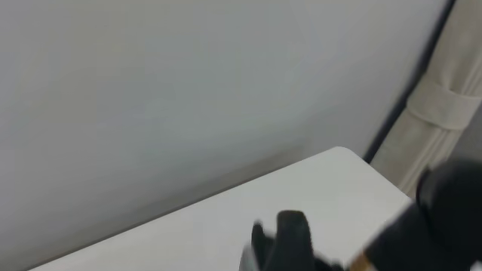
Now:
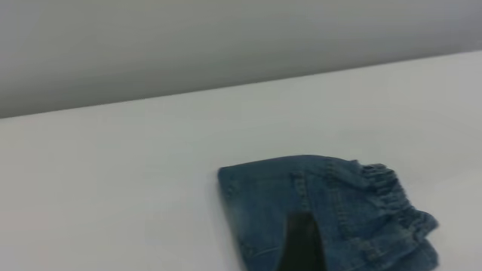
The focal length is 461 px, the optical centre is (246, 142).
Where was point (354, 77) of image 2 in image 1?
[229, 206]
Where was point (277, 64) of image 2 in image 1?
[128, 199]
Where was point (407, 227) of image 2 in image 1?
out of view
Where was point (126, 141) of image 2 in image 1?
out of view
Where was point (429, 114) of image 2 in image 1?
[318, 242]
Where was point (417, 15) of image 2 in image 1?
[277, 120]
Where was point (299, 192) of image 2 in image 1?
out of view
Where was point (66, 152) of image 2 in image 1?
out of view
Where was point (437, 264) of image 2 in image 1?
out of view
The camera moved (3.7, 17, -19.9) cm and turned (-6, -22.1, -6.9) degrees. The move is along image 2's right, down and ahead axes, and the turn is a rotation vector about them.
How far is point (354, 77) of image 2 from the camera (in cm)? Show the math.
Match in image 1: (229, 206)
Lens distortion: small
With the camera's turn undone = (229, 206) rotated by (6, 22.1, 6.9) degrees = (407, 168)
Disparity in y = 168 - 77 = 91 px
Pixels from centre = 168 - 142 = 26 px
Depth = (focal length * move down - pixels from centre * move ahead) / disparity = (461 * 17 - 26 * (-19.9)) / 91 = (7837 - (-517.4)) / 91 = 8354.4 / 91 = 91.8 cm
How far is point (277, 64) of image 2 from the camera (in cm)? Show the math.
Match in image 1: (128, 199)
Lens distortion: small
With the camera's turn undone = (128, 199) rotated by (6, 22.1, 6.9) degrees = (306, 146)
Disparity in y = 146 - 64 = 82 px
Pixels from centre = 146 - 142 = 4 px
Depth = (focal length * move down - pixels from centre * move ahead) / disparity = (461 * 17 - 4 * (-19.9)) / 82 = (7837 - (-79.6)) / 82 = 7916.6 / 82 = 96.5 cm
